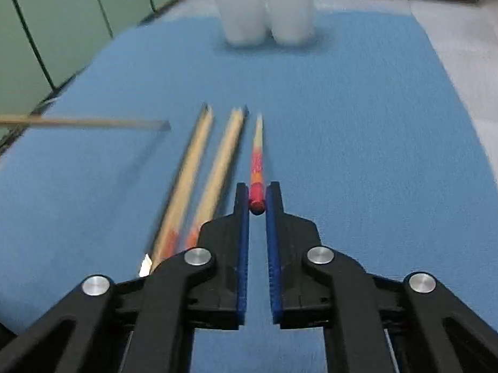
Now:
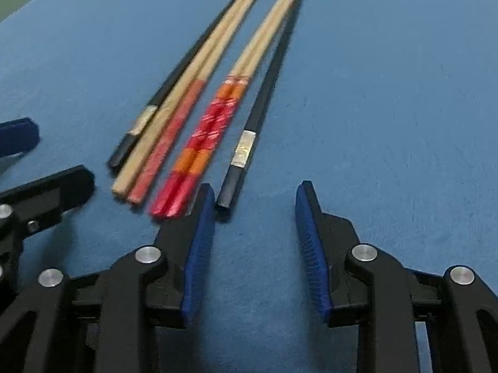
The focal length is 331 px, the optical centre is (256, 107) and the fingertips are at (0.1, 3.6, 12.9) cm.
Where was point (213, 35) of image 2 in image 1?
[178, 186]
